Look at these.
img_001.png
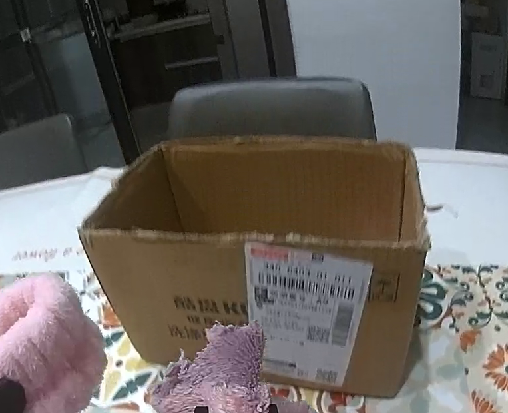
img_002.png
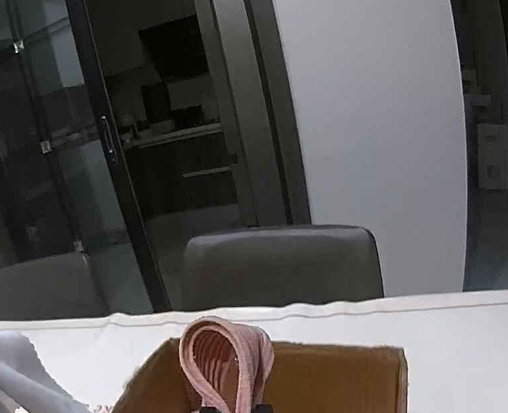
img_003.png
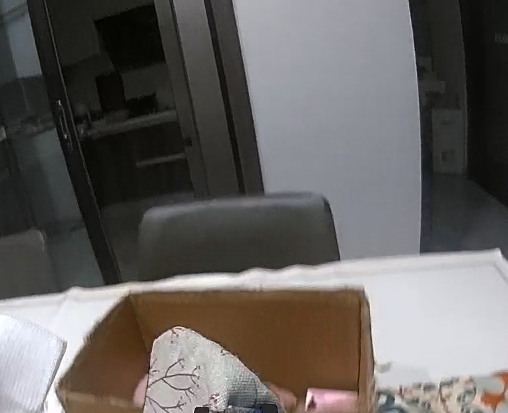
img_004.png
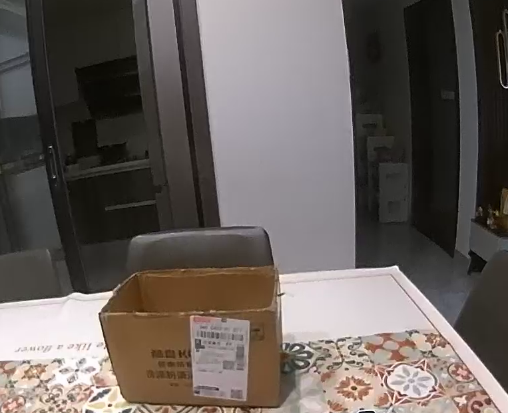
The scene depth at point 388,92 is 12.6 feet.
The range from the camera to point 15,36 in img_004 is 5.4 feet.
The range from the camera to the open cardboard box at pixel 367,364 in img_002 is 1.1 feet.
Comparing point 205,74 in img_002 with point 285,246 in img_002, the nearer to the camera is point 285,246 in img_002.
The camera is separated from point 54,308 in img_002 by 2.7 feet.
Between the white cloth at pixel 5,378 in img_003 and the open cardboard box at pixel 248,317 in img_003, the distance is 0.8 feet.
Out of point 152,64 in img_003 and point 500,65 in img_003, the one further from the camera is point 152,64 in img_003.
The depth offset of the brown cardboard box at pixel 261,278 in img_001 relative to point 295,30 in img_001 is -3.5 feet.
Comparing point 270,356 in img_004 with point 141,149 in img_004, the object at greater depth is point 141,149 in img_004.
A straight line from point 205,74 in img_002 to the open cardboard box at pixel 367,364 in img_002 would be 11.8 feet long.
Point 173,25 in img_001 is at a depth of 10.2 feet.
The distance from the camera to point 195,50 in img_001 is 10.6 feet.
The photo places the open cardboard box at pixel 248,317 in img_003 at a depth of 1.2 feet.
